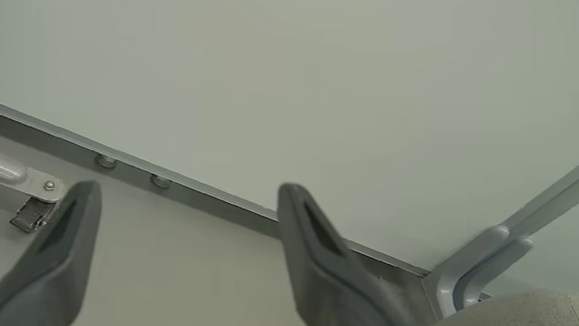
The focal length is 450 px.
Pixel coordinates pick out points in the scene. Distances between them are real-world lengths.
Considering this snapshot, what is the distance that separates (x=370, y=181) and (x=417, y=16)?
0.894ft

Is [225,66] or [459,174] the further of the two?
[459,174]

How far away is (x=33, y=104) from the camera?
58.8 centimetres

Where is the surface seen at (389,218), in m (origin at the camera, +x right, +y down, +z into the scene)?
(0.166, 0.095, 0.829)

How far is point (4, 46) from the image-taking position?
0.528 m

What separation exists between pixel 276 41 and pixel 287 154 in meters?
0.189

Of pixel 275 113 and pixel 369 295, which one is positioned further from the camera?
pixel 275 113

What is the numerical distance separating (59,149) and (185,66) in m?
0.291

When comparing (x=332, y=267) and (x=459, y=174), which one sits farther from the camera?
(x=459, y=174)

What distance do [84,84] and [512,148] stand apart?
2.096ft

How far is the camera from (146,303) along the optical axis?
0.599m

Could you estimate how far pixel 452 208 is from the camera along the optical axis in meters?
0.829

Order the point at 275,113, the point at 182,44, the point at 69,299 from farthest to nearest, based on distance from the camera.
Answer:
1. the point at 275,113
2. the point at 182,44
3. the point at 69,299

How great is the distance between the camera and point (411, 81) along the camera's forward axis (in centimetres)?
65.5

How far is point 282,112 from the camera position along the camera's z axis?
659mm

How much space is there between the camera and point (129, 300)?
0.587m

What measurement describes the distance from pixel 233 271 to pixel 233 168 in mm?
176

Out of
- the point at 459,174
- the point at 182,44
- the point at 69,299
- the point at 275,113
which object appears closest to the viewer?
the point at 69,299

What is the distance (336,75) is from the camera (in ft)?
2.073

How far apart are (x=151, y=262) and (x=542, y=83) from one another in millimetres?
596

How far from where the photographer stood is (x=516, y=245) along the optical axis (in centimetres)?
89.6

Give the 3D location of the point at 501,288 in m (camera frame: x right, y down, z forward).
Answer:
(0.411, 0.250, 0.995)

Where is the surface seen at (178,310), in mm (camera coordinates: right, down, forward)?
(-156, 214, 625)
